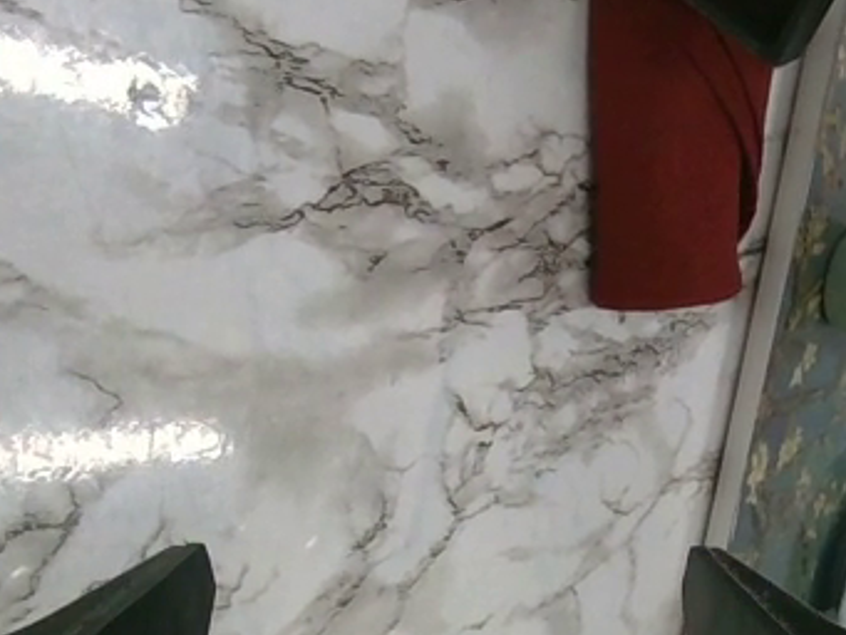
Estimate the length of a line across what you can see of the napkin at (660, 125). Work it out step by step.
Actual size ≈ 5.8 cm
Opposite edges: (591, 125), (762, 125)
Apparent size = 762 - 591 = 171 px
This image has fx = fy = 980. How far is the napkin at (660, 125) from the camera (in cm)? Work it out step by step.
Depth = focal length · actual size / apparent size = 980 · 5.8 / 171 = 33.2 cm
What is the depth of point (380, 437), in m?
0.294
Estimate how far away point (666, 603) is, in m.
0.479
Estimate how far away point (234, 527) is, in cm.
26.2
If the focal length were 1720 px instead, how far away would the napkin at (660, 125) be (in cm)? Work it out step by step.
Depth = focal length · actual size / apparent size = 1720 · 5.8 / 171 = 58.3 cm
